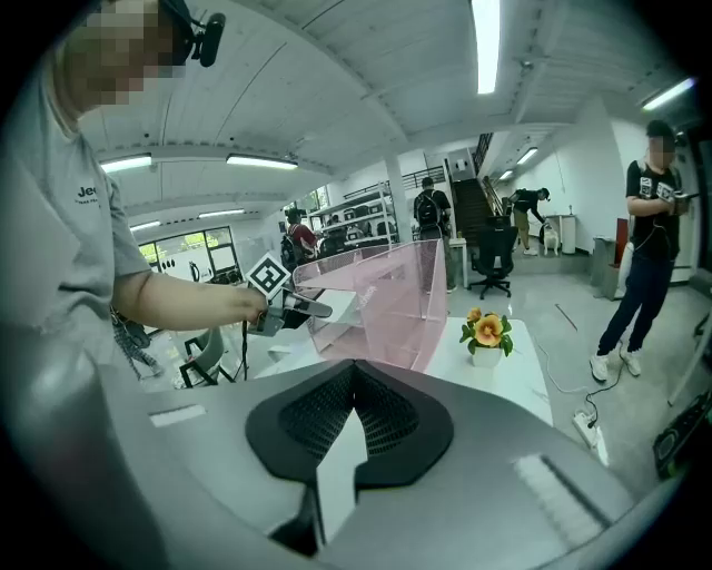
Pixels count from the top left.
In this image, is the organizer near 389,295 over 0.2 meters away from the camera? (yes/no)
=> yes
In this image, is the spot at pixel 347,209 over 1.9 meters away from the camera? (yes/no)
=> yes
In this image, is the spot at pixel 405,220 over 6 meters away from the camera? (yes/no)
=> no
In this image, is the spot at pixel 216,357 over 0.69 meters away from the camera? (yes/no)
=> yes
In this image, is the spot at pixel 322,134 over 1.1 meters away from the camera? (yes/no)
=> yes
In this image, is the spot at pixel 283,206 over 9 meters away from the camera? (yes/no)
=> no
